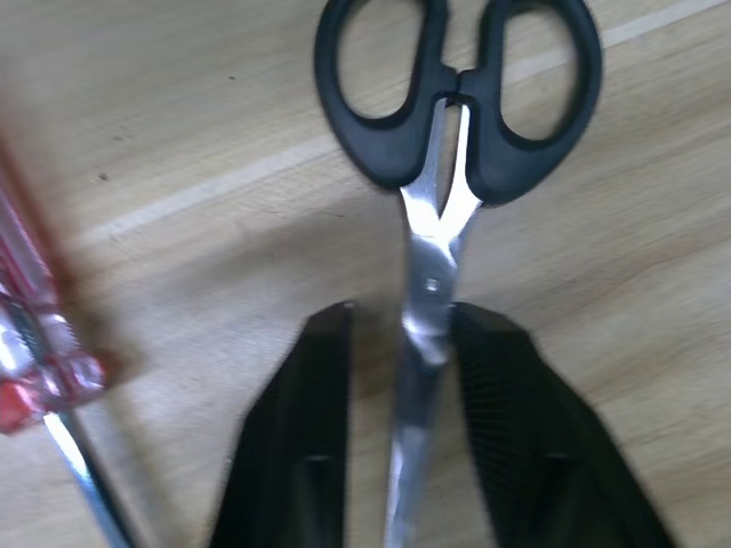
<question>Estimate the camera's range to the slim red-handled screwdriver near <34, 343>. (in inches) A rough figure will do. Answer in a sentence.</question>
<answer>The camera is separated from the slim red-handled screwdriver near <34, 343> by 4 inches.</answer>
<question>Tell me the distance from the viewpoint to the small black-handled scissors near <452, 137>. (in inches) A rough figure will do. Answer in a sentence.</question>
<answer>The depth at the small black-handled scissors near <452, 137> is 4 inches.</answer>
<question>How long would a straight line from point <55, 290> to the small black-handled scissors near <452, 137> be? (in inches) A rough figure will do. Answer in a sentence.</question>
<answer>Point <55, 290> and the small black-handled scissors near <452, 137> are 4 inches apart.</answer>
